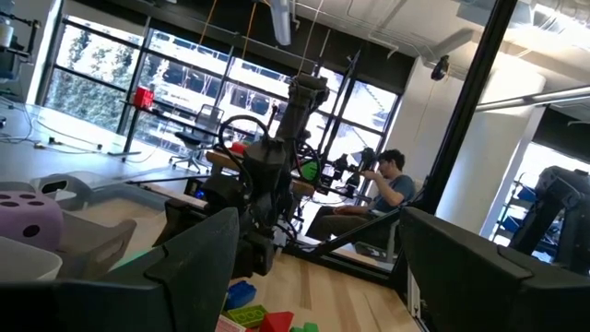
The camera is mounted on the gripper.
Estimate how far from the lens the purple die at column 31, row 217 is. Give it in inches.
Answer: 14.3 inches
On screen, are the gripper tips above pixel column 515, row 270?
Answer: Yes
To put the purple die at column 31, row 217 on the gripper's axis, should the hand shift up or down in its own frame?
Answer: Down
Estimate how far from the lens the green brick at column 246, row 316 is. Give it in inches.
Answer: 16.5 inches
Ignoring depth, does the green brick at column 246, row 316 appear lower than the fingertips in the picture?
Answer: Yes
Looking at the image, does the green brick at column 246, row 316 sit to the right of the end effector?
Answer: No
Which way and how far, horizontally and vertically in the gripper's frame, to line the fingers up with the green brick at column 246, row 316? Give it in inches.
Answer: 3.2 inches left and 11.1 inches down
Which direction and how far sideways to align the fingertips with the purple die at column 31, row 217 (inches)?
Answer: 13.3 inches left
